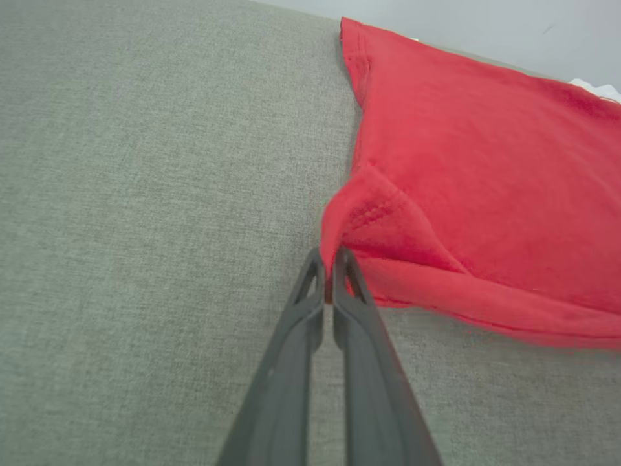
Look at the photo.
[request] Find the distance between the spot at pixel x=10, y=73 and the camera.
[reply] 0.187 meters
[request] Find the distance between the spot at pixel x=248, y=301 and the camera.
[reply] 0.136 meters
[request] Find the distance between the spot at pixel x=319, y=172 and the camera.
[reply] 0.171 meters
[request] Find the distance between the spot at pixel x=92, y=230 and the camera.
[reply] 0.142 meters
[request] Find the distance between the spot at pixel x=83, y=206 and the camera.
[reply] 0.147 meters
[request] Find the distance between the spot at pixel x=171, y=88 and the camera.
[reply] 0.191 meters
